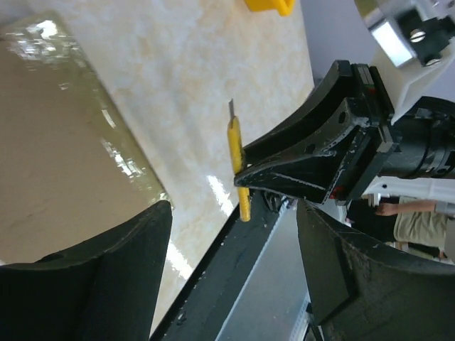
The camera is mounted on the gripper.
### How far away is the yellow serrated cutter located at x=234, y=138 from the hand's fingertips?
approx. 8.5 centimeters

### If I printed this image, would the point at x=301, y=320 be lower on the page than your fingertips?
yes

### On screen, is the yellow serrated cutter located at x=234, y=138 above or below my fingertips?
above

